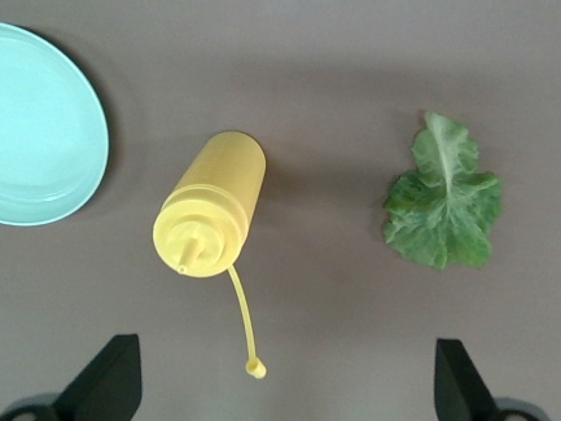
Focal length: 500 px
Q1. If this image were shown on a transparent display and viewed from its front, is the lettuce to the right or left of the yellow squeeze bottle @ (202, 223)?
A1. right

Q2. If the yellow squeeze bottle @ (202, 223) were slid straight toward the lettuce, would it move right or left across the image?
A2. right

